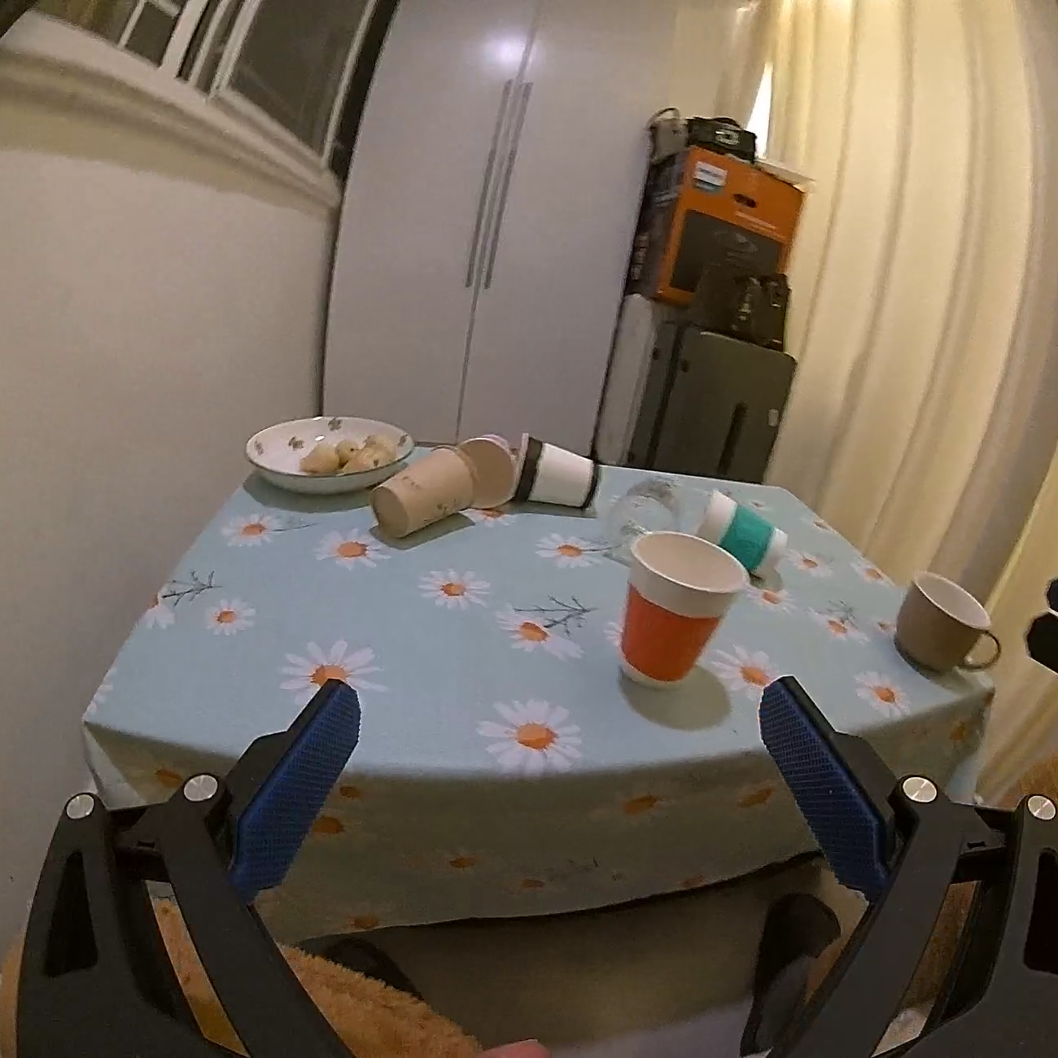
Is the width of the brown cup located at (436, 487) small enough for fingers that open to 100 mm? Yes or no?
=> yes
For the small beige cup located at (942, 622), the stationary target, which direction must the brown cup located at (436, 487) be moved horizontally in the image?
=> right
